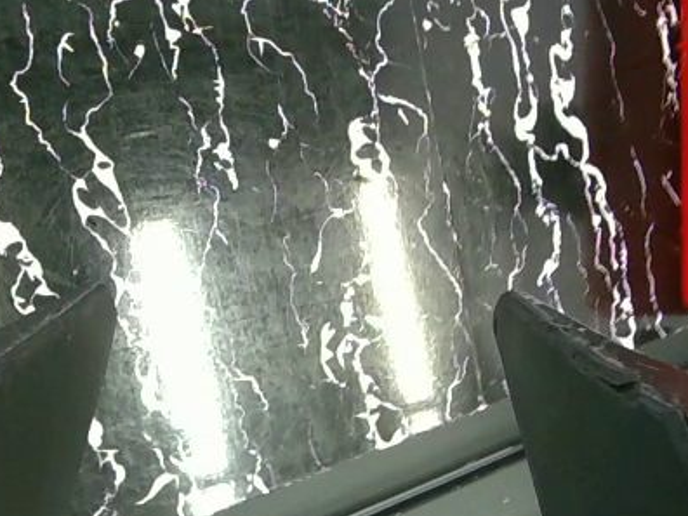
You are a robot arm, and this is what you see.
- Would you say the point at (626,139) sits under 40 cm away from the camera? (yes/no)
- no
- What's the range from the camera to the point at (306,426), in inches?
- It's 16.0 in away.
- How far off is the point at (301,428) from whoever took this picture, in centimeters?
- 40.4 cm, roughly.
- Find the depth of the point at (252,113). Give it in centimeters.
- It's 38.6 cm away.
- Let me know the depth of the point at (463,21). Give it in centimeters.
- 45.2 cm, roughly.
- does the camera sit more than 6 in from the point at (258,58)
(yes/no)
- yes
